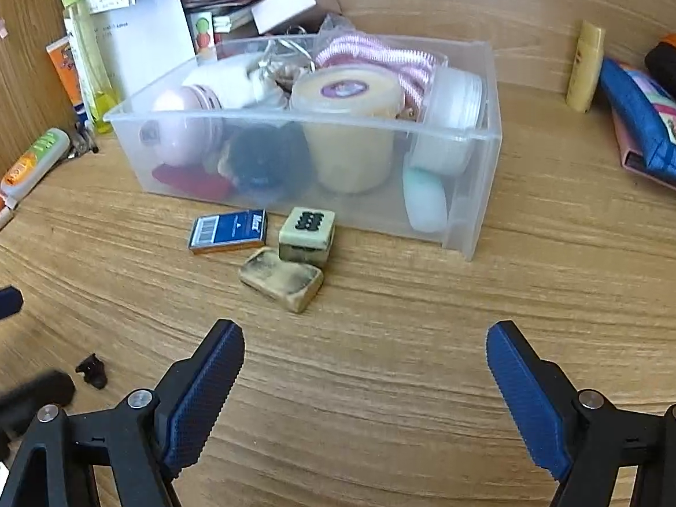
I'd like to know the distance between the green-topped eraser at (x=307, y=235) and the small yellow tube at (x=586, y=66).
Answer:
Best guess: 33.3 cm.
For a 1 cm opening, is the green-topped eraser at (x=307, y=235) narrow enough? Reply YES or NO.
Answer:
NO
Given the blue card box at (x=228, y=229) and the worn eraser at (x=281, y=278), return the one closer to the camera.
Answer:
It's the worn eraser.
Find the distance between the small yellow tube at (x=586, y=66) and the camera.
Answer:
28.9 cm or so.
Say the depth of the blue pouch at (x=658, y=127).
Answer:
19.8 cm or so.
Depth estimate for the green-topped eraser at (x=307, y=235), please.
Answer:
Roughly 17.8 cm from the viewpoint.
